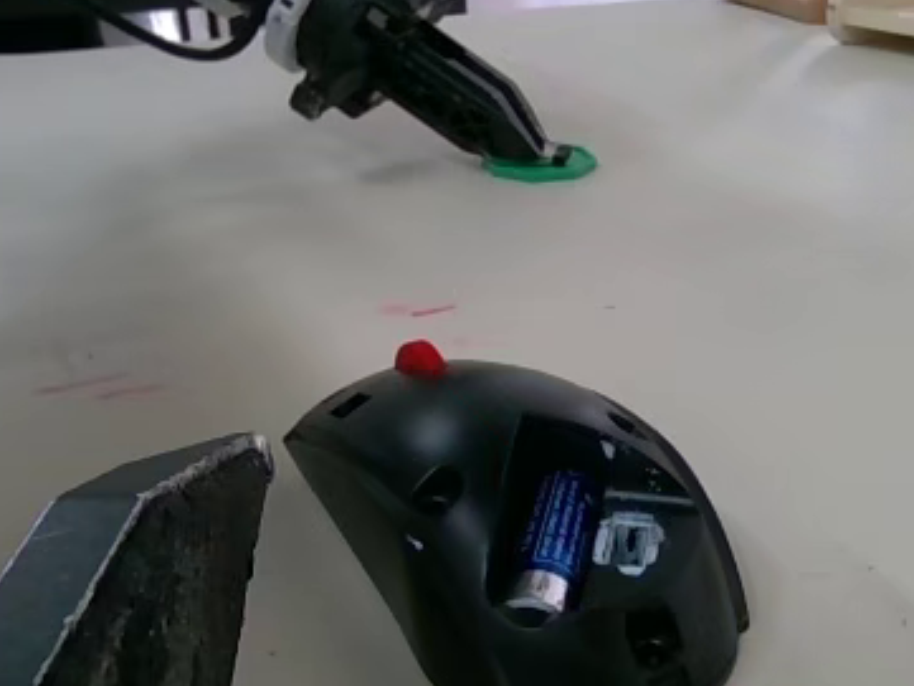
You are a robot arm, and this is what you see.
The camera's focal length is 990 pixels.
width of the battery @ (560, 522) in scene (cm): 1.1
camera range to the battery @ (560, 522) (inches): 6.9
